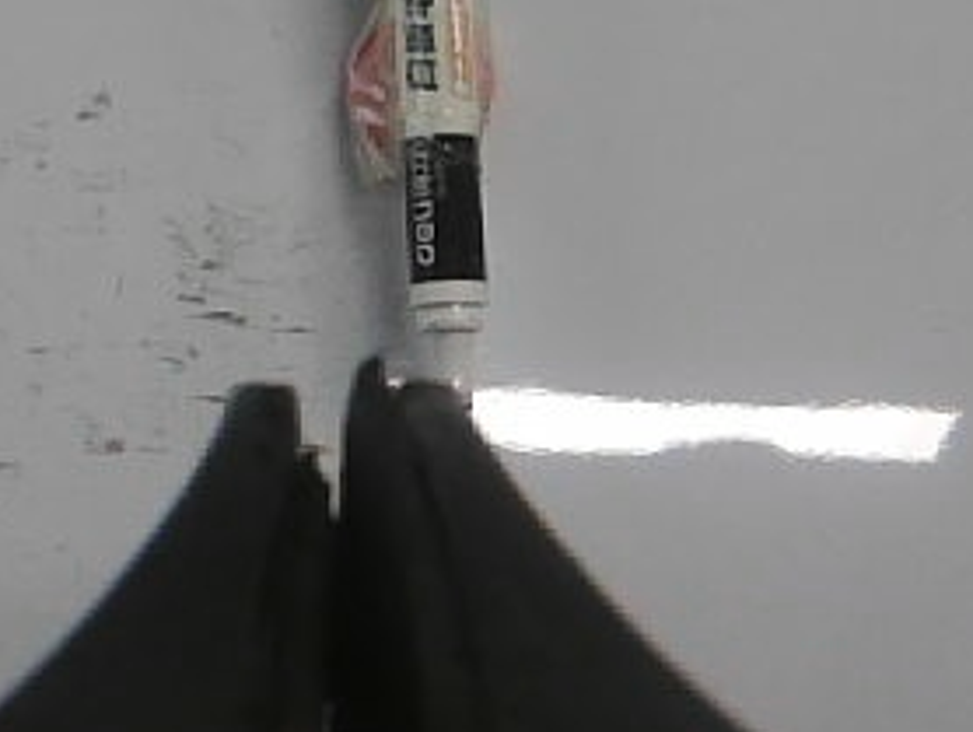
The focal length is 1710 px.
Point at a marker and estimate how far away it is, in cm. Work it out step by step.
Location: (425, 50)
Edges: (351, 64), (488, 64)
Apparent size = 488 − 351 = 137 px
True size ≈ 2.8 cm
Depth = focal length × true size / apparent size = 1710 × 2.8 / 137 = 34.9 cm
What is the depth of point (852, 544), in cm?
33.5
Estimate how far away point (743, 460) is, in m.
0.338
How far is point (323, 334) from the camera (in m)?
0.340
